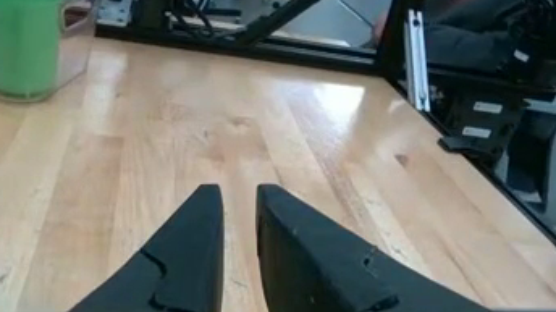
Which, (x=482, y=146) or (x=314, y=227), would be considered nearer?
(x=314, y=227)

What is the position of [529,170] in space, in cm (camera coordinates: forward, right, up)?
(90.8, 39.0, -2.0)

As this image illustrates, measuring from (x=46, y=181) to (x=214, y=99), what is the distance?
0.254 meters

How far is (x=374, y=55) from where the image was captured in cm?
82.0

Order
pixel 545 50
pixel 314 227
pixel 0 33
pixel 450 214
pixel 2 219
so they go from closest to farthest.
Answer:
1. pixel 314 227
2. pixel 2 219
3. pixel 0 33
4. pixel 450 214
5. pixel 545 50

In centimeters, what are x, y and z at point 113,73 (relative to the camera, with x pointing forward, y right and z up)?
(59.4, -19.4, 9.7)

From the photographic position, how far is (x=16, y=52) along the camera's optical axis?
0.454 m

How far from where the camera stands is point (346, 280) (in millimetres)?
70

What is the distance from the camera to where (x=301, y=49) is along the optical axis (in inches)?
31.21

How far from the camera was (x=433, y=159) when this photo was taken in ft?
1.968

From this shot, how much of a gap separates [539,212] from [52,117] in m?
0.480

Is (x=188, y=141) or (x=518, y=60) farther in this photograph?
(x=518, y=60)

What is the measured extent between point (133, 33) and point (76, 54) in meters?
0.173

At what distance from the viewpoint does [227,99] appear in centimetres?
60.9

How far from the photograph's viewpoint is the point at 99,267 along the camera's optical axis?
1.067ft

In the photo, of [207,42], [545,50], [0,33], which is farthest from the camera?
[545,50]

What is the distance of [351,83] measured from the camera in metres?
0.758

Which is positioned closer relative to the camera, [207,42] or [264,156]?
[264,156]

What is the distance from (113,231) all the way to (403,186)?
28.5cm

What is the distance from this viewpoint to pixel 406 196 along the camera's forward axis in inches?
20.09

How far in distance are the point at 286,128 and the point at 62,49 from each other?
0.252 metres

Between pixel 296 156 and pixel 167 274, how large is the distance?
1.512ft

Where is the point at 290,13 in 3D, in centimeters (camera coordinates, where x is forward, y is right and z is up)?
(75.4, 1.6, 20.5)
